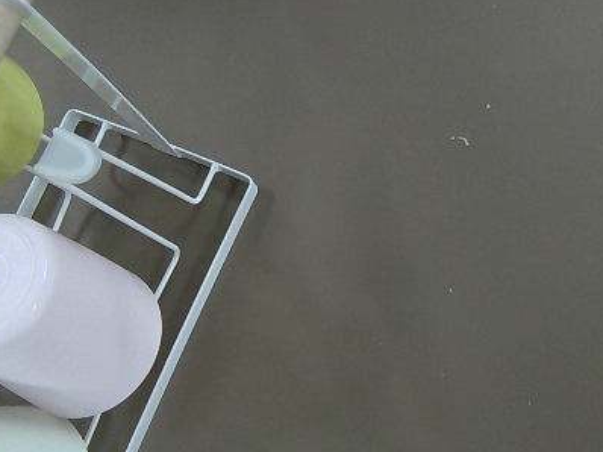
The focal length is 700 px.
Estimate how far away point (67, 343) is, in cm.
28.1
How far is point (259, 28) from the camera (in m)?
0.456
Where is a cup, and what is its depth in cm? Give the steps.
Location: (50, 319)
Edge pixels: (2, 383), (78, 245)
Size in the image = sqrt((78 - 2)**2 + (383 - 245)**2) = 158 px
Actual size ~ 6.2 cm
Depth = focal length * actual size / size in the image = 700 * 6.2 / 158 = 27.5 cm
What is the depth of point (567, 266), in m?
0.402
